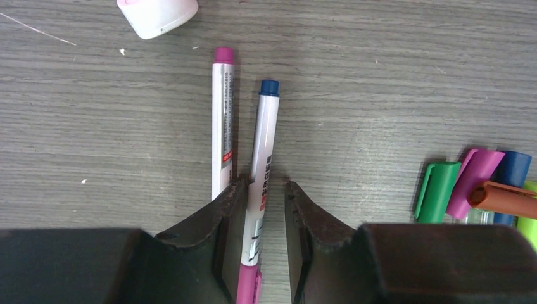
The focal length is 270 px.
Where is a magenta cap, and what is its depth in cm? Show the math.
Location: (482, 159)
Opposite edges: (447, 214), (488, 150)
Apparent size = sqrt((488 - 447)^2 + (214 - 150)^2) = 76 px
Actual size ≈ 3.9 cm
Distance = focal length * actual size / apparent size = 270 * 3.9 / 76 = 13.9 cm
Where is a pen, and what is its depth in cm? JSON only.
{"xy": [269, 96], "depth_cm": 13.2}
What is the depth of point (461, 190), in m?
0.146
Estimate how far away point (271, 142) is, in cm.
13.8
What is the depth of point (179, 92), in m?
0.140
